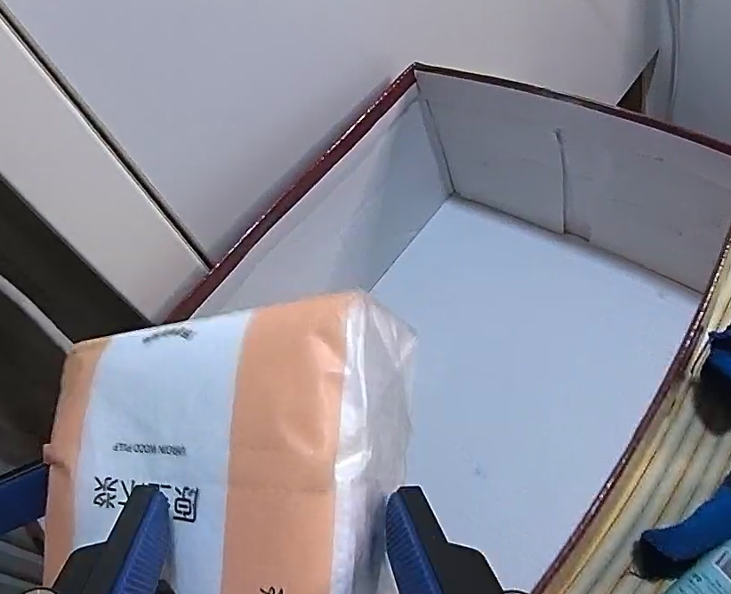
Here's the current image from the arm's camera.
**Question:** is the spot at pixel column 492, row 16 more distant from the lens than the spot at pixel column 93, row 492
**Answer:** Yes

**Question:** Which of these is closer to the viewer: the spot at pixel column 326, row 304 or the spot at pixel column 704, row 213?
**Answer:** The spot at pixel column 326, row 304

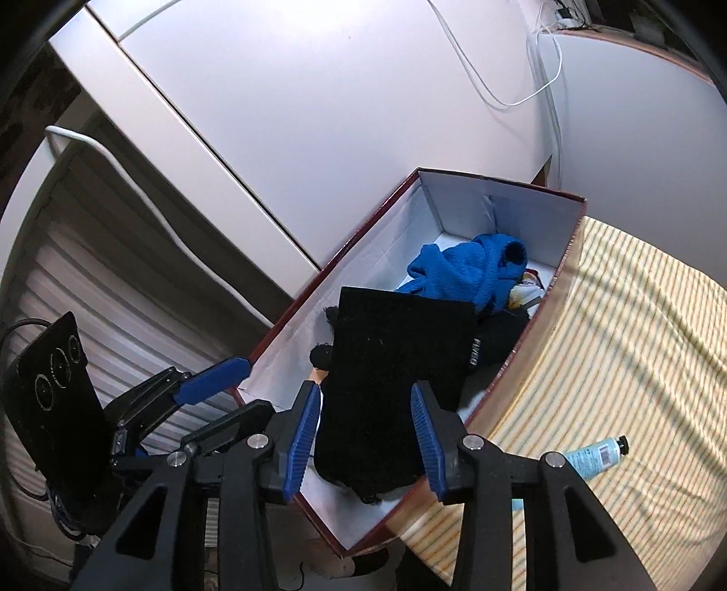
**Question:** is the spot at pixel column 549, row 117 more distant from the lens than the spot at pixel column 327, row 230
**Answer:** Yes

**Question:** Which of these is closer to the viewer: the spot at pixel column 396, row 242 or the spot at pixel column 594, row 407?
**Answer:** The spot at pixel column 594, row 407

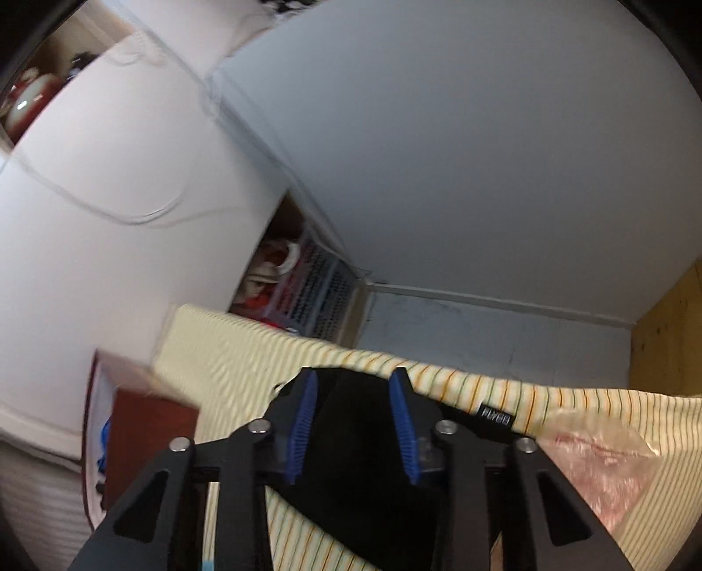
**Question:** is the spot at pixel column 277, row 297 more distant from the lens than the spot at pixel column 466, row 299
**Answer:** No

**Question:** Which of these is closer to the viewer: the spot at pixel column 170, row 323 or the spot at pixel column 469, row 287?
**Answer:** The spot at pixel column 170, row 323

